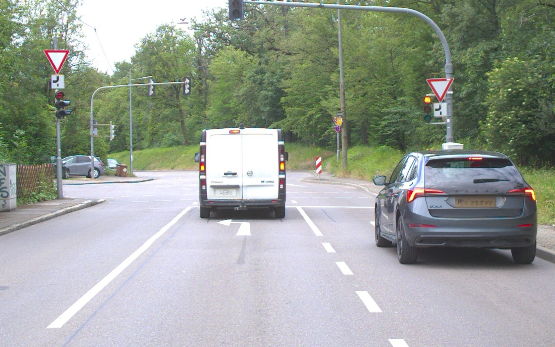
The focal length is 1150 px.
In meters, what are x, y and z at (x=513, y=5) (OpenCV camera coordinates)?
(8.56, -6.05, 41.73)

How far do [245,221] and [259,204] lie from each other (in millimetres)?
1062

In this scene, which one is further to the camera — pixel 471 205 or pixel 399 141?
pixel 399 141

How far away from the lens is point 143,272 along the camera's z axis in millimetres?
14301

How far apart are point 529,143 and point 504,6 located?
24.7 feet

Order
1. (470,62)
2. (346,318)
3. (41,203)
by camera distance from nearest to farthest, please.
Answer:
(346,318) → (41,203) → (470,62)

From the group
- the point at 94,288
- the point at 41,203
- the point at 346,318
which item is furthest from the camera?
the point at 41,203

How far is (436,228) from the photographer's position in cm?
1373

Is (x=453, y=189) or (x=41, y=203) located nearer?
(x=453, y=189)

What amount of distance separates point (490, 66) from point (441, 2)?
35.5ft

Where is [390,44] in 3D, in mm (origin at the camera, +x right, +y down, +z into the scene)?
(5977, -6787, 60747)

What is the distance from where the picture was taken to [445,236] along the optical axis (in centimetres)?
1373

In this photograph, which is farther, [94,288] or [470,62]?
[470,62]

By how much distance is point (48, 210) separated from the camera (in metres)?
29.2

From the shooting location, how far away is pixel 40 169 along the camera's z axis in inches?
1238

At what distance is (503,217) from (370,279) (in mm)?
1756

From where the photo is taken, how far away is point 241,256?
54.1 feet

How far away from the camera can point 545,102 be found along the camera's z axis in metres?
38.2

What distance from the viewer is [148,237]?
790 inches

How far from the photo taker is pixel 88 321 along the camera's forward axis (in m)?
10.2

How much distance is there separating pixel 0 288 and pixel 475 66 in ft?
103

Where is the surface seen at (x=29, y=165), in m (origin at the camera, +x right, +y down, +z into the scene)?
(-7.05, -0.21, 32.49)

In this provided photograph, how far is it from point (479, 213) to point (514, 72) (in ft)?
83.5
